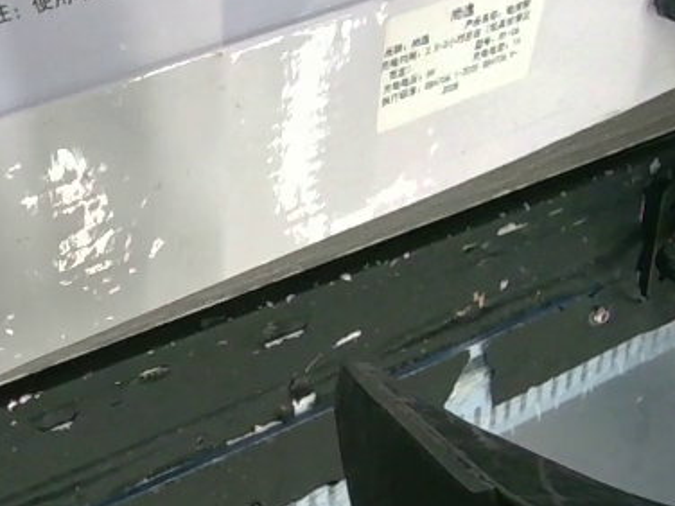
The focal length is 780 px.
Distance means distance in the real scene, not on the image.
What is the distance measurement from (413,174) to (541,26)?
1.81 inches

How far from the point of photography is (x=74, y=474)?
28.3cm

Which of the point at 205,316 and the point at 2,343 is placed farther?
the point at 205,316

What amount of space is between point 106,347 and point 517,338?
0.216 meters

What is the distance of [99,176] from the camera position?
14.5 cm

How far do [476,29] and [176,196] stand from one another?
82 millimetres

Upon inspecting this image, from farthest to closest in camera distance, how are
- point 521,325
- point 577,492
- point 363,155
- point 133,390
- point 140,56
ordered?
point 521,325 → point 133,390 → point 363,155 → point 140,56 → point 577,492

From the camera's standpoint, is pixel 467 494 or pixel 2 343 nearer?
pixel 467 494

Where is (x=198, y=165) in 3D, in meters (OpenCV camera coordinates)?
(-0.029, -0.018, 0.159)

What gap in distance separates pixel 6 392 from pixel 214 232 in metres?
0.133

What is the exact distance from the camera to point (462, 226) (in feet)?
1.181

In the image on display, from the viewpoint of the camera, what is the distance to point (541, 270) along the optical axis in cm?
40.2

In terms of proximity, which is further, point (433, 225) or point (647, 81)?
point (433, 225)

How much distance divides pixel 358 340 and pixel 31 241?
22.0 cm

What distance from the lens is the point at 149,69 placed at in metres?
0.144

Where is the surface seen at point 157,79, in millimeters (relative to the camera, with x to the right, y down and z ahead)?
(-34, -33, 145)

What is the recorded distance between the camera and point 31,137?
0.133 m

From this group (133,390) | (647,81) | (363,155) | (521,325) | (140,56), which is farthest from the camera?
(521,325)

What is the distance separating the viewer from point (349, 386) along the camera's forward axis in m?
0.144

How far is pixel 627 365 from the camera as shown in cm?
47.8

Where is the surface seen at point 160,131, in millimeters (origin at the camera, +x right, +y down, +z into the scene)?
(-35, -24, 150)

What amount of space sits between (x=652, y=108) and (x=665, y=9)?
0.189m

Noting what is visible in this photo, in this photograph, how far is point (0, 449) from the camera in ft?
0.854
